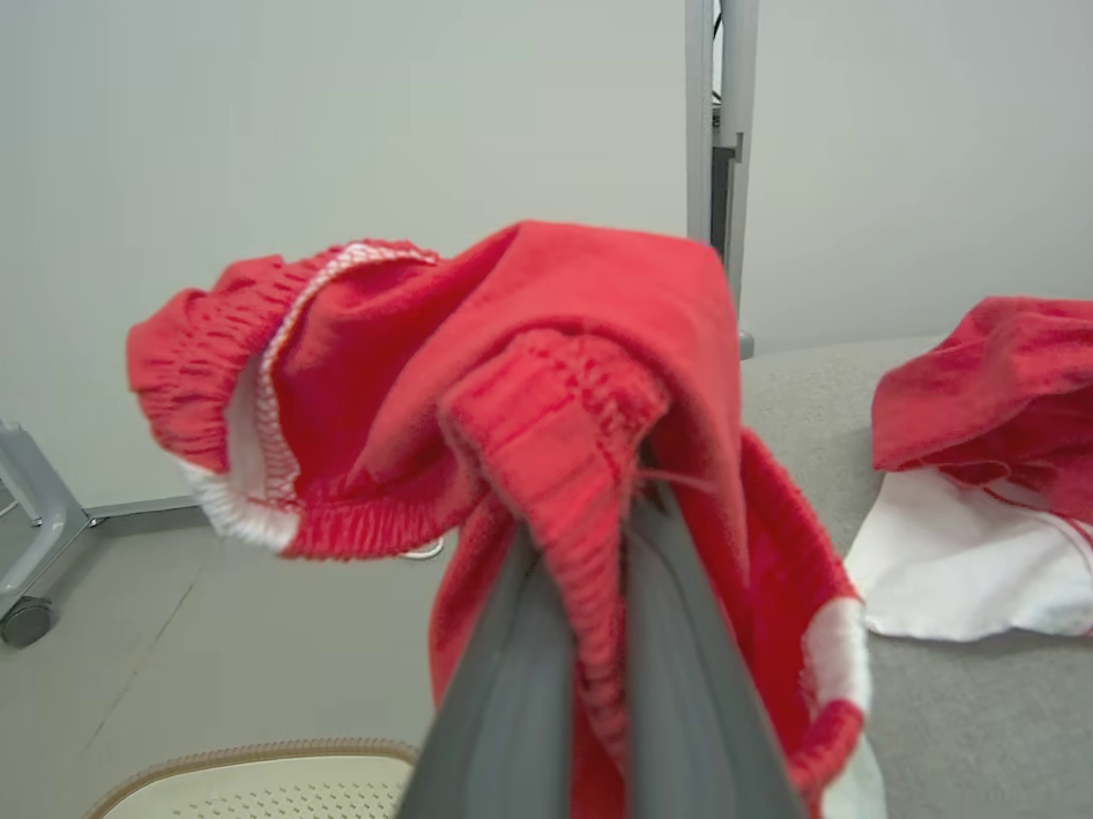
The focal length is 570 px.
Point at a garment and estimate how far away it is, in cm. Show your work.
Location: (1069, 436)
Edges: (1062, 300), (1063, 633)
Apparent size = √((1063 - 1062)² + (633 - 300)²) = 333 px
Actual size ≈ 13.8 cm
Distance from the camera = focal length × actual size / apparent size = 570 × 13.8 / 333 = 23.6 cm
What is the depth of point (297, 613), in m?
0.74
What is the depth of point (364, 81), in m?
0.59
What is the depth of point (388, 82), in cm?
59.2
